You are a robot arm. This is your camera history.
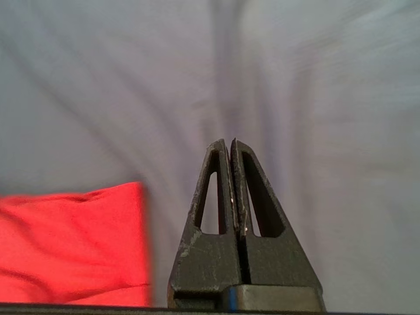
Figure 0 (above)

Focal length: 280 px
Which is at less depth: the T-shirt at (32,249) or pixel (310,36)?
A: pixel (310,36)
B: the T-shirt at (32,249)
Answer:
B
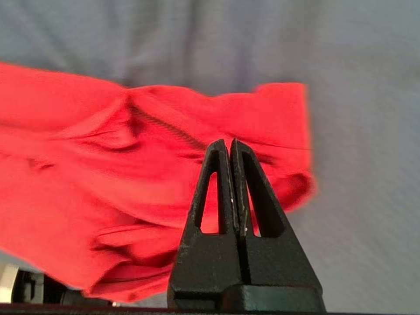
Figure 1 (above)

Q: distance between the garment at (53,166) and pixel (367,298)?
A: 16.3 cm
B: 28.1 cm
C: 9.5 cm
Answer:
B
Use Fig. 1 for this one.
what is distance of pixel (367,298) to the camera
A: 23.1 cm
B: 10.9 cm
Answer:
A
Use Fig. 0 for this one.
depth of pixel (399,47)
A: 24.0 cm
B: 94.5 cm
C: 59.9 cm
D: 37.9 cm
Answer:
D
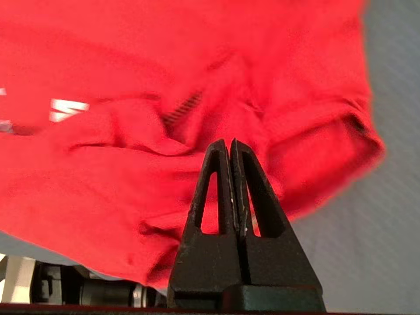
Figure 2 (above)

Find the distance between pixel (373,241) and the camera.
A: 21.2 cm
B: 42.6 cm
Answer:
A
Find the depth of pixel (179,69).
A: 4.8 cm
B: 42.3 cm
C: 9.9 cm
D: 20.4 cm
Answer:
D
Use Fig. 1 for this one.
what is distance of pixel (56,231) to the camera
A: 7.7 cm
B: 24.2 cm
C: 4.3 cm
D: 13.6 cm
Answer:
B
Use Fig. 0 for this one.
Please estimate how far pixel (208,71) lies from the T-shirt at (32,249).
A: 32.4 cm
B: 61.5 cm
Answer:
A
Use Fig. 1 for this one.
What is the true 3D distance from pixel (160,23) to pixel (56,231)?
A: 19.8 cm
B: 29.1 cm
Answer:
A
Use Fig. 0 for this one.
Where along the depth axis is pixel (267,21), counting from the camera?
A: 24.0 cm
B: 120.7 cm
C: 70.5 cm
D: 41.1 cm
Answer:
D
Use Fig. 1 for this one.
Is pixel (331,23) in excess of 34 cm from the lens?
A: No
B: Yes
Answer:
A
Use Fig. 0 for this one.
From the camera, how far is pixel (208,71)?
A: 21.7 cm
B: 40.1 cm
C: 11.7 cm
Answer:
B
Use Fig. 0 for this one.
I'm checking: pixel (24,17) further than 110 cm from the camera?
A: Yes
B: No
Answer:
B
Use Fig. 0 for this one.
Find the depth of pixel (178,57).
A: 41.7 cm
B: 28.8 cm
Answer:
A
